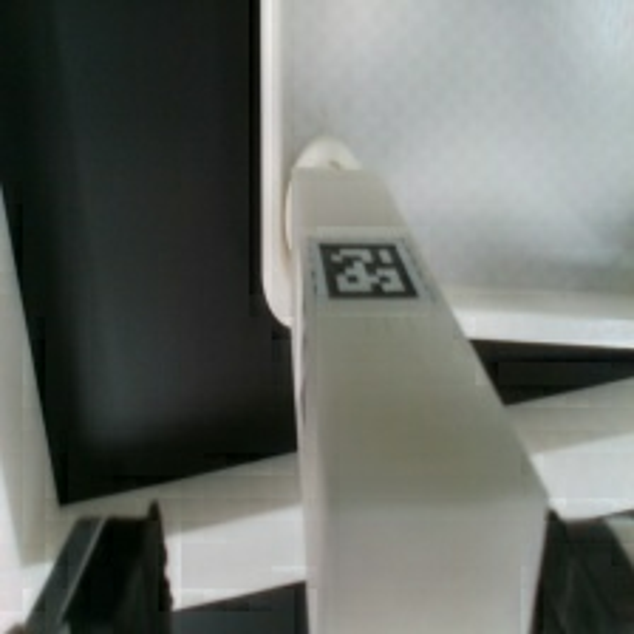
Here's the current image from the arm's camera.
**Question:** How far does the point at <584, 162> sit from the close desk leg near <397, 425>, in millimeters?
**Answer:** Approximately 174 millimeters.

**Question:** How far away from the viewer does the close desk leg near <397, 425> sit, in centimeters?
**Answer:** Approximately 7.0 centimeters.

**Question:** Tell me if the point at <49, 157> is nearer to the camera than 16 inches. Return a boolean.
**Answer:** True

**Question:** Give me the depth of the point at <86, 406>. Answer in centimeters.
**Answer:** Approximately 21.5 centimeters.

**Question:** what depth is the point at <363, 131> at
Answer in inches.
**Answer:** Approximately 7.7 inches.

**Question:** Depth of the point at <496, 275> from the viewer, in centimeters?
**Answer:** Approximately 20.7 centimeters.

